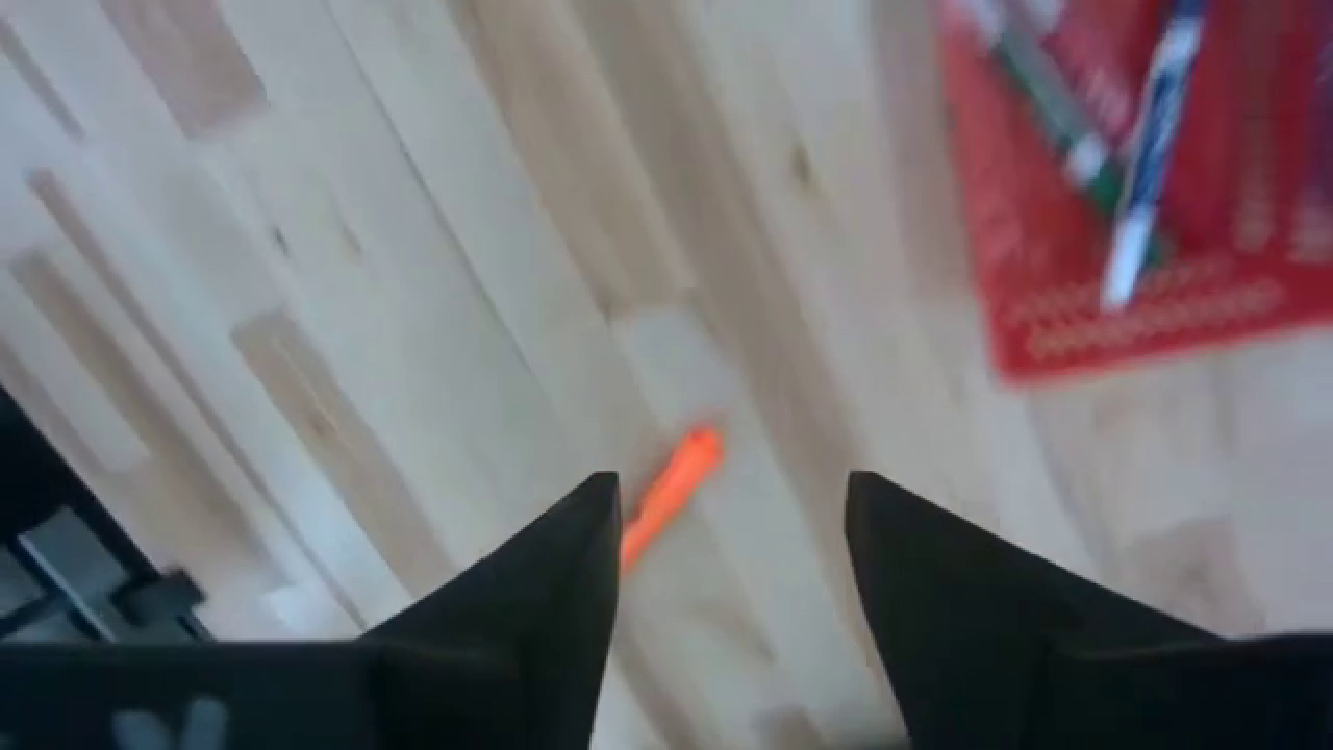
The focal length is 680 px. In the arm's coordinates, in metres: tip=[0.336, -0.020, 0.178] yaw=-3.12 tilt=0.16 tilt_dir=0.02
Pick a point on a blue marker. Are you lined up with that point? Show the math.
Blue marker: pixel (1181, 40)
Spot straight below the gripper: (768, 267)
Offset right in the picture ≈ 0.131 m
Offset up in the picture ≈ 0.082 m
Picture right, in the arm's axes = (cos(yaw), sin(yaw)) = (cos(-3.12), sin(-3.12)) = (-1.000, -0.022)
Picture up, in the arm's axes = (-sin(yaw), cos(yaw)) = (0.022, -1.000)
Move = offset right × picture right + offset up × picture up = 0.131 × (-1.000, -0.022) + 0.082 × (0.022, -1.000) = (-0.129, -0.085) m
Target = tip + move = (0.336, -0.020) + (-0.129, -0.085) = (0.207, -0.105) m
Length of the move = √((-0.129)² + (-0.085)²) = 0.154 m
Lined up (within 0.02 m)? 0.154 ≥ 0.02, so no
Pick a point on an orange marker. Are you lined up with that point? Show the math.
Orange marker: pixel (696, 457)
Spot straight below the gripper: (768, 267)
Offset right in the picture ≈ -0.028 m
Offset up in the picture ≈ -0.085 m
Picture right, in the arm's axes = (cos(yaw), sin(yaw)) = (cos(-3.12), sin(-3.12)) = (-1.000, -0.022)
Picture up, in the arm's axes = (-sin(yaw), cos(yaw)) = (0.022, -1.000)
Move = offset right × picture right + offset up × picture up = -0.028 × (-1.000, -0.022) + (-0.085) × (0.022, -1.000) = (0.026, 0.086) m
Target = tip + move = (0.336, -0.020) + (0.026, 0.086) = (0.362, 0.066) m
Length of the move = √(0.026² + 0.086²) = 0.090 m
Lined up (within 0.02 m)? 0.090 ≥ 0.02, so no
